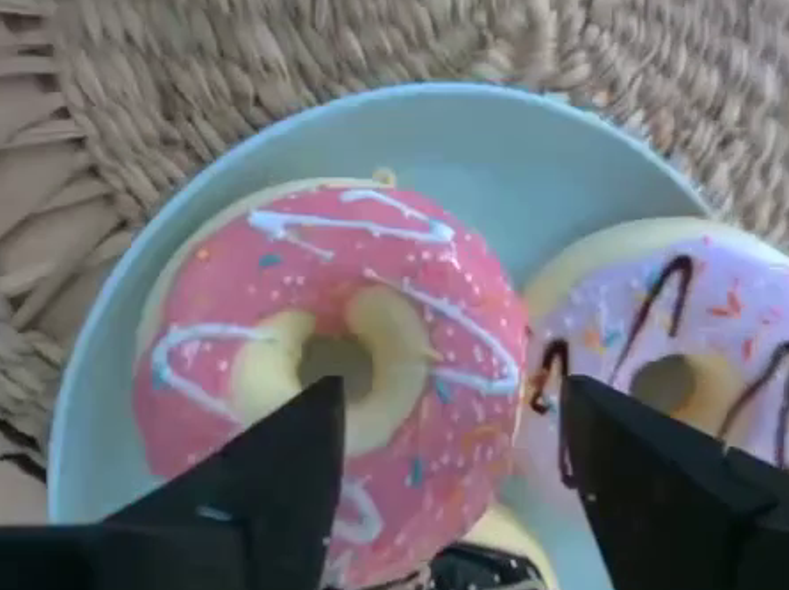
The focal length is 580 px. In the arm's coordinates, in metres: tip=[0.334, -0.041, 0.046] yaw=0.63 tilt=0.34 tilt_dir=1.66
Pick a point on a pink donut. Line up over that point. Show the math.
Pink donut: pixel (444, 415)
Spot straight below the gripper: (464, 403)
Gap right in the picture: about -0.004 m
Gap up in the picture: about -0.002 m
Picture right, in the arm's axes = (cos(yaw), sin(yaw)) = (cos(0.63), sin(0.63)) = (0.808, 0.589)
Picture up, in the arm's axes = (-sin(yaw), cos(yaw)) = (-0.589, 0.808)
Move = gap right * picture right + gap up * picture up = -0.004 * (0.808, 0.589) + (-0.002) * (-0.589, 0.808) = (-0.002, -0.004) m
Goal = tip + move = (0.334, -0.041) + (-0.002, -0.004) = (0.332, -0.045) m
Length of the move = sqrt((-0.002)^2 + (-0.004)^2) = 0.004 m
Lined up before moving (within 0.02 m)? 0.004 < 0.02, so yes
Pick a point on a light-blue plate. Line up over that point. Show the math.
Light-blue plate: pixel (98, 445)
Spot straight below the gripper: (464, 403)
Gap right in the picture: about -0.075 m
Gap up in the picture: about -0.012 m
Picture right, in the arm's axes = (cos(yaw), sin(yaw)) = (cos(0.63), sin(0.63)) = (0.808, 0.589)
Picture up, in the arm's axes = (-sin(yaw), cos(yaw)) = (-0.589, 0.808)
Move = gap right * picture right + gap up * picture up = -0.075 * (0.808, 0.589) + (-0.012) * (-0.589, 0.808) = (-0.054, -0.054) m
Goal = tip + move = (0.334, -0.041) + (-0.054, -0.054) = (0.280, -0.095) m
Length of the move = sqrt((-0.054)^2 + (-0.054)^2) = 0.076 m
Lined up before moving (within 0.02 m)? 0.076 >= 0.02, so no
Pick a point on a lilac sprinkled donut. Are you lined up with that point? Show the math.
Lilac sprinkled donut: pixel (699, 376)
Spot straight below the gripper: (464, 403)
Gap right in the picture: about 0.062 m
Gap up in the picture: about 0.000 m
Picture right, in the arm's axes = (cos(yaw), sin(yaw)) = (cos(0.63), sin(0.63)) = (0.808, 0.589)
Picture up, in the arm's axes = (-sin(yaw), cos(yaw)) = (-0.589, 0.808)
Move = gap right * picture right + gap up * picture up = 0.062 * (0.808, 0.589) + 0.000 * (-0.589, 0.808) = (0.050, 0.037) m
Goal = tip + move = (0.334, -0.041) + (0.050, 0.037) = (0.384, -0.004) m
Length of the move = sqrt(0.050^2 + 0.037^2) = 0.062 m
Lined up (within 0.02 m)? 0.062 >= 0.02, so no
